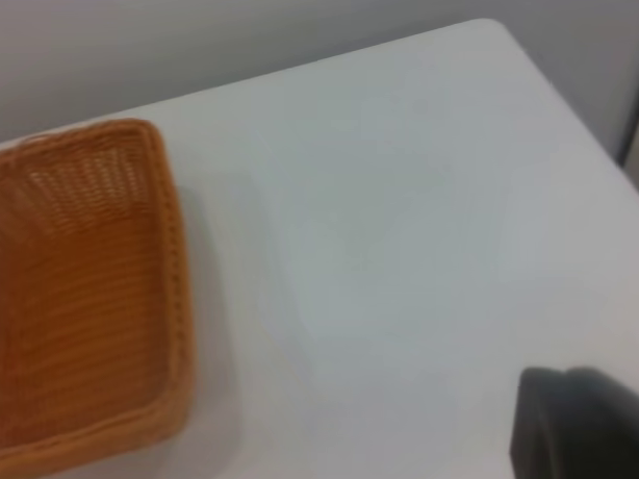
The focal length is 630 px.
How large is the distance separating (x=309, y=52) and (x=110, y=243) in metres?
0.335

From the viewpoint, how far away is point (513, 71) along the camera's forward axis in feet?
1.955

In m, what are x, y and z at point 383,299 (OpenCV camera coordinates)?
(0.046, 0.043, 0.458)

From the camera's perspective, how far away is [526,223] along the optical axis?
485 mm

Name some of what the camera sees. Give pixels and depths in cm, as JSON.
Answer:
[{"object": "brown basket", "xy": [78, 298], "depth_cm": 49.3}]

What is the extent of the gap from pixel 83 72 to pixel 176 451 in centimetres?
44.8

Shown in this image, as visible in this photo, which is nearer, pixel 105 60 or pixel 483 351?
pixel 483 351

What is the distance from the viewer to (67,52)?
662 mm

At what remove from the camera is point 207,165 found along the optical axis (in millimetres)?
568

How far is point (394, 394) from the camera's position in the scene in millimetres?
413

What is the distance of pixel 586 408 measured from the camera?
0.106 metres

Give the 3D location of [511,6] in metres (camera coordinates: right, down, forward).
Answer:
(0.220, -0.267, 0.736)

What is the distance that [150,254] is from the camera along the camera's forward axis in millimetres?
512

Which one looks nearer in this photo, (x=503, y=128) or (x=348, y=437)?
(x=348, y=437)

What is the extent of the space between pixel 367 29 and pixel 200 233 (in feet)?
1.119

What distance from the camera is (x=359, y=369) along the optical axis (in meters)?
0.427

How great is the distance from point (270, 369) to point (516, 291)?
0.594ft
